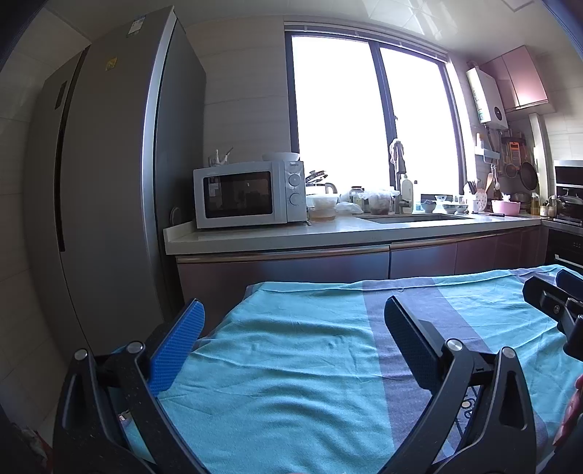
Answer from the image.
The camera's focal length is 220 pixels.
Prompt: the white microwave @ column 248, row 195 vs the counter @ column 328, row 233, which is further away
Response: white microwave

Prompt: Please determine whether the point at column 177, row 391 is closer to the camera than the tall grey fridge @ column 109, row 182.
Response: yes

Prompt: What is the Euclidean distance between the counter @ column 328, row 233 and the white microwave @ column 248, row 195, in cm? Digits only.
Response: 36.2

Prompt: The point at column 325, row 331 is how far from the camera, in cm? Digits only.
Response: 31.4

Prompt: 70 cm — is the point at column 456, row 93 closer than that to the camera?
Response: no

